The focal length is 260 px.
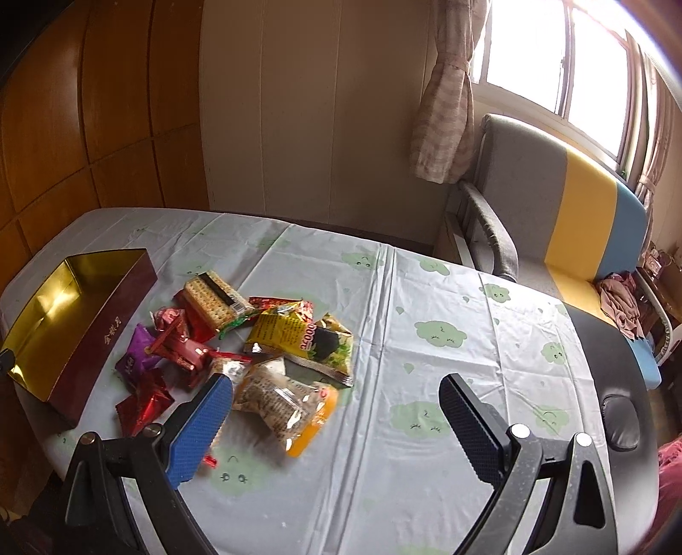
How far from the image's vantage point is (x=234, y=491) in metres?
0.161

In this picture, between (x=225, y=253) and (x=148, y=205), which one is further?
(x=148, y=205)

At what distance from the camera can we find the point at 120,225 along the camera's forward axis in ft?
1.612

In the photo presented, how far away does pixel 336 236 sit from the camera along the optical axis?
45.6cm

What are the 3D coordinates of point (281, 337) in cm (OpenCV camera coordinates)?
(-5.3, 3.9, 25.4)

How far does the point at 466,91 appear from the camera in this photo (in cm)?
66.0

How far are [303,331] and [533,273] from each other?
0.943m

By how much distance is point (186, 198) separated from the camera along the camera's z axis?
1.263 m

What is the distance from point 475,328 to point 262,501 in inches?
12.71

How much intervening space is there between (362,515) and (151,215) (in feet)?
2.321

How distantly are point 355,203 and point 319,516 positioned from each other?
132.8 cm

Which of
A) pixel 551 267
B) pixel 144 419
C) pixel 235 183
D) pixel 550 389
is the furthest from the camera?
pixel 235 183

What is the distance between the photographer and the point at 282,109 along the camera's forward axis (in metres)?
1.035

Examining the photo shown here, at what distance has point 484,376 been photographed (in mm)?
266

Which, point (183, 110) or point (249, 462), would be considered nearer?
point (249, 462)

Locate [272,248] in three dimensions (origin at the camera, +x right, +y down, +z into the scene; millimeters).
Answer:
(-102, -81, 411)

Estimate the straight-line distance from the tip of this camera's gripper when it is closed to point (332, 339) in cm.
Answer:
12.8

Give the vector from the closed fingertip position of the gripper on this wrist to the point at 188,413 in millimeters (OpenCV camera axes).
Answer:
(-51, 3, -56)

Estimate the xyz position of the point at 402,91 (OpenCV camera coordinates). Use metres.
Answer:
(0.296, -0.914, 0.863)

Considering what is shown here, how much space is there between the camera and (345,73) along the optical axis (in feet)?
2.818

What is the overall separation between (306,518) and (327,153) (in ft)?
4.386

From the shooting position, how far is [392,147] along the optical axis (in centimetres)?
105.7

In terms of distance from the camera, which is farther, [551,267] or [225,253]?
[551,267]

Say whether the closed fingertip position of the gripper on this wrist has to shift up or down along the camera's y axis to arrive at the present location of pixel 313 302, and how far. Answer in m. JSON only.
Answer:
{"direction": "up", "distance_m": 0.031}

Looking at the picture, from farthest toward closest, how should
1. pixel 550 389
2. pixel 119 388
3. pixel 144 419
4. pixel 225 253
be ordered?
1. pixel 225 253
2. pixel 550 389
3. pixel 119 388
4. pixel 144 419

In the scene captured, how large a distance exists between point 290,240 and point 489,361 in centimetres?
35.5

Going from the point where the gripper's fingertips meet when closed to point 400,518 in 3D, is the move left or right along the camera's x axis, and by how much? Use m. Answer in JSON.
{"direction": "right", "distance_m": 0.053}
